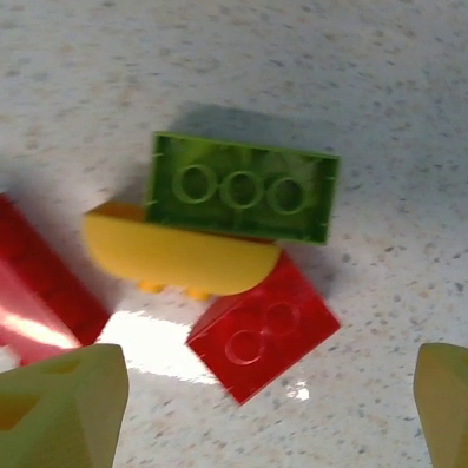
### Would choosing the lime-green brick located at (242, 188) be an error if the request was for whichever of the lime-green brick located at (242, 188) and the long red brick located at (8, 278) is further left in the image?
yes

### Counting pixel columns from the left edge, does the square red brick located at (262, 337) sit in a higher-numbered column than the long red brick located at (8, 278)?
yes

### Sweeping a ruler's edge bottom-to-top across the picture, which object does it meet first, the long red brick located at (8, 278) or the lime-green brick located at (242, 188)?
the long red brick

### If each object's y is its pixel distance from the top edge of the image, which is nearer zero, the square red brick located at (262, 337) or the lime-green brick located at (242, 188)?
the lime-green brick

